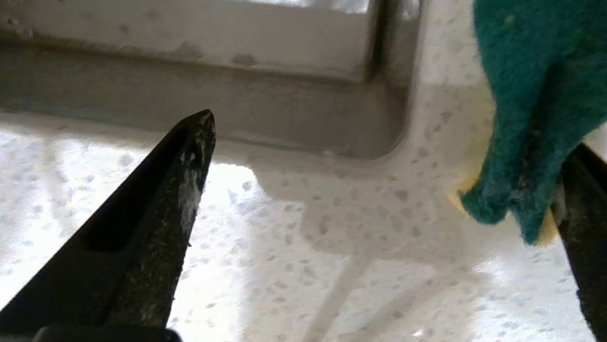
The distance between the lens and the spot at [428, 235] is 14.2 cm.
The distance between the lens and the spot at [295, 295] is 15.6 cm.
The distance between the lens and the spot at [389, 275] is 14.8 cm.
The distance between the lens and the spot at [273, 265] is 15.4 cm.
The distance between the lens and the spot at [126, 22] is 37.0 cm.
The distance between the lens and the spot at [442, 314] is 14.9 cm.
